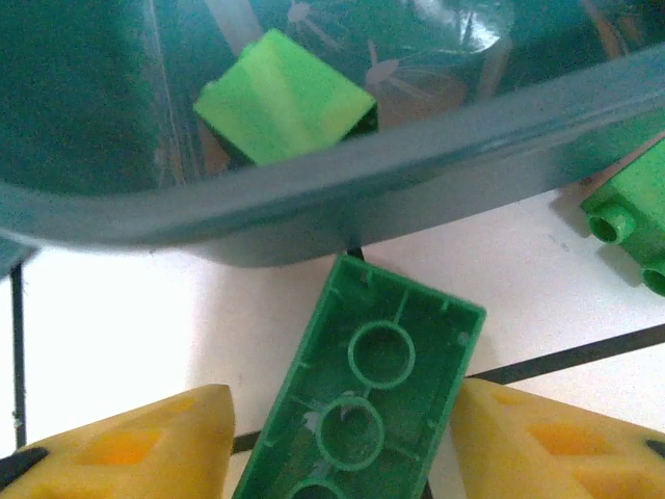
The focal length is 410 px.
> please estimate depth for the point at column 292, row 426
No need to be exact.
The depth is 9 cm.
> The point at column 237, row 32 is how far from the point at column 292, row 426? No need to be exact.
~12 cm
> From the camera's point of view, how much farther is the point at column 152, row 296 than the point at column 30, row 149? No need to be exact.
Depth difference is 4 cm.
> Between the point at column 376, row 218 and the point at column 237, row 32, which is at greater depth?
The more distant is the point at column 237, row 32.
